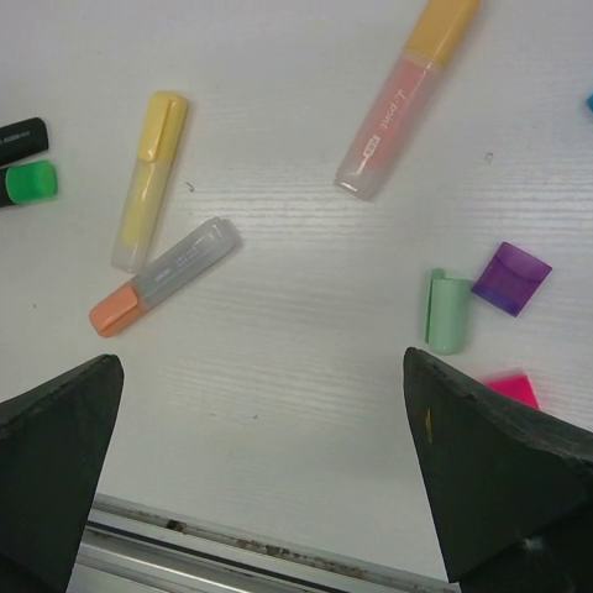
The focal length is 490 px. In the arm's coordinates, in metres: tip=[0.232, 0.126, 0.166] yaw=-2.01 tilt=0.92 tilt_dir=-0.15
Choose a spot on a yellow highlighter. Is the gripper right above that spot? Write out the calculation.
Yellow highlighter: at (167, 111)
Spot straight below the gripper: (354, 331)
Error right in the image ≈ -0.109 m
Error up in the image ≈ 0.134 m
Image right, in the arm's axes = (cos(yaw), sin(yaw)) = (cos(-2.01), sin(-2.01)) = (-0.425, -0.905)
Image up, in the arm's axes = (-sin(yaw), cos(yaw)) = (0.905, -0.425)
Move = error right * image right + error up * image up = -0.109 * (-0.425, -0.905) + 0.134 * (0.905, -0.425) = (0.168, 0.042) m
Goal = tip + move = (0.232, 0.126) + (0.168, 0.042) = (0.400, 0.168) m
Distance to move = sqrt(0.168^2 + 0.042^2) = 0.173 m
Lined up (within 0.02 m)? 0.173 >= 0.02, so no
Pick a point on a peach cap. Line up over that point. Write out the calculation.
Peach cap: at (122, 308)
Spot straight below the gripper: (354, 331)
Error right in the image ≈ -0.149 m
Error up in the image ≈ 0.014 m
Image right, in the arm's axes = (cos(yaw), sin(yaw)) = (cos(-2.01), sin(-2.01)) = (-0.425, -0.905)
Image up, in the arm's axes = (-sin(yaw), cos(yaw)) = (0.905, -0.425)
Move = error right * image right + error up * image up = -0.149 * (-0.425, -0.905) + 0.014 * (0.905, -0.425) = (0.076, 0.129) m
Goal = tip + move = (0.232, 0.126) + (0.076, 0.129) = (0.308, 0.255) m
Distance to move = sqrt(0.076^2 + 0.129^2) = 0.150 m
Already lined up (within 0.02 m)? 0.150 >= 0.02, so no
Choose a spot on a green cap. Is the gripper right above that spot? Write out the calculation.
Green cap: at (32, 182)
Spot straight below the gripper: (354, 331)
Error right in the image ≈ -0.220 m
Error up in the image ≈ 0.101 m
Image right, in the arm's axes = (cos(yaw), sin(yaw)) = (cos(-2.01), sin(-2.01)) = (-0.425, -0.905)
Image up, in the arm's axes = (-sin(yaw), cos(yaw)) = (0.905, -0.425)
Move = error right * image right + error up * image up = -0.220 * (-0.425, -0.905) + 0.101 * (0.905, -0.425) = (0.185, 0.156) m
Goal = tip + move = (0.232, 0.126) + (0.185, 0.156) = (0.417, 0.282) m
Distance to move = sqrt(0.185^2 + 0.156^2) = 0.242 m
Lined up (within 0.02 m)? 0.242 >= 0.02, so no
